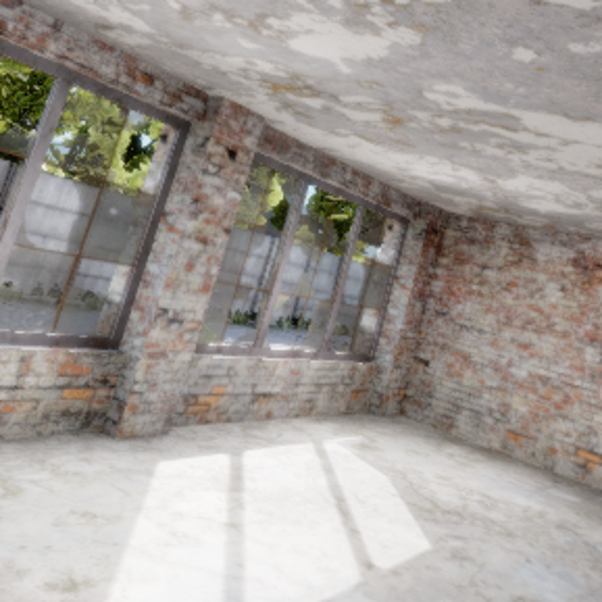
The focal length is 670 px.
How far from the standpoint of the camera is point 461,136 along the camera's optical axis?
5248 millimetres

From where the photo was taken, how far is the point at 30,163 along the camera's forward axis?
557 cm

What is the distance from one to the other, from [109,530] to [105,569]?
0.51 m

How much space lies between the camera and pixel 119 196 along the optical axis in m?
23.5

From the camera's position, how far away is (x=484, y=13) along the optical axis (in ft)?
9.22

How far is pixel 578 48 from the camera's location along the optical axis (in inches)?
113

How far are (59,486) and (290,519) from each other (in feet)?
5.35

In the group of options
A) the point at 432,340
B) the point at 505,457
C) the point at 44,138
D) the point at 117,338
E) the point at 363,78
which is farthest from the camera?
the point at 432,340

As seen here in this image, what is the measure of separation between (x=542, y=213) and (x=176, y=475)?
16.6 feet

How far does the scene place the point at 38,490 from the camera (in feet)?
17.0

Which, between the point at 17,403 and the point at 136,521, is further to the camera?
the point at 17,403

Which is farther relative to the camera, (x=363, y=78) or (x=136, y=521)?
(x=136, y=521)

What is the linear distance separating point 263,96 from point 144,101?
1.05 meters

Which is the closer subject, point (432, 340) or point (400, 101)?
point (400, 101)

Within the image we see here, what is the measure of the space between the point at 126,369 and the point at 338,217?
30994mm

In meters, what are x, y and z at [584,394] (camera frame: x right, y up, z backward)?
(3.86, -1.25, -8.88)

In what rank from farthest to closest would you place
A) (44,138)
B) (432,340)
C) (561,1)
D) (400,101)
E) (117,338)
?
(432,340) → (117,338) → (44,138) → (400,101) → (561,1)

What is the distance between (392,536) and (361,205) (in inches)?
182

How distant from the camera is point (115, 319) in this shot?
21.8 feet

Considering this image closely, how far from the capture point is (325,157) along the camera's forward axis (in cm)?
803

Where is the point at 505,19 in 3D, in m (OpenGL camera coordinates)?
(0.94, 1.30, -2.81)

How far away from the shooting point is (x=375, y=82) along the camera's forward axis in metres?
4.43

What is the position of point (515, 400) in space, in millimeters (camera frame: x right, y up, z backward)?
(3076, -1368, -9470)
